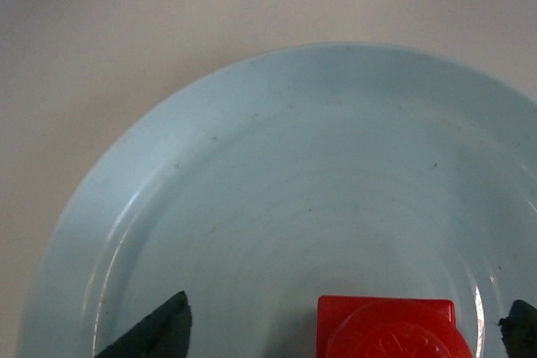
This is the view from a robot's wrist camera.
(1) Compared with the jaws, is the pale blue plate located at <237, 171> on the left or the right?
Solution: left
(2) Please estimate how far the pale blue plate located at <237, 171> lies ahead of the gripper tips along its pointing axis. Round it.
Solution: approx. 5 cm
